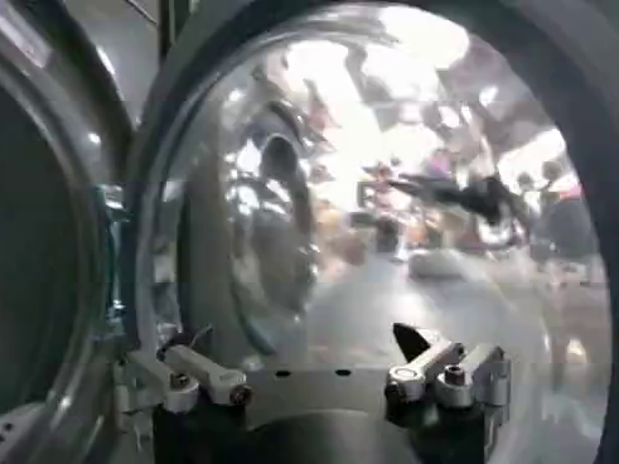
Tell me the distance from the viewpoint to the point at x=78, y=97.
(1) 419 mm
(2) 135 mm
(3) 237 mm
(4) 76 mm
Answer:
1
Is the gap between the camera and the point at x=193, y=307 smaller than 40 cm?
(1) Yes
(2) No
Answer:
2
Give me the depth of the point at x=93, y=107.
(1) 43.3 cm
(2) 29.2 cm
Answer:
1
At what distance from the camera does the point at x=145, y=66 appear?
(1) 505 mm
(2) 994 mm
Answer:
1
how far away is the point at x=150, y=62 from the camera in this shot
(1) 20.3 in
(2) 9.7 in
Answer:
1
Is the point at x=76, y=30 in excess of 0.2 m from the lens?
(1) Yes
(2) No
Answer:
1
